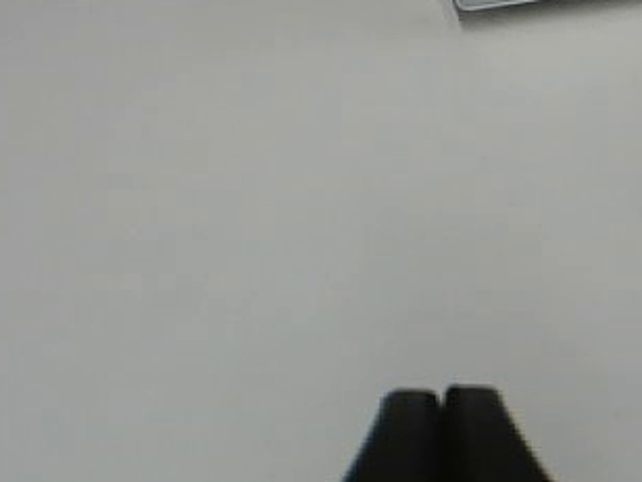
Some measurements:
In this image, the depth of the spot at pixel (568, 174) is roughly 46.7 centimetres.
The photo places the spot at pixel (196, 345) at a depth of 43.9 centimetres.
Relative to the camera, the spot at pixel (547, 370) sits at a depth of 40.8 centimetres.
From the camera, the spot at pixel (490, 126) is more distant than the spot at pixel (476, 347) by 7.3 centimetres.
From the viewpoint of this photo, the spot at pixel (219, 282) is 45.7 centimetres away.
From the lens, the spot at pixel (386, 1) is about 55.8 centimetres away.
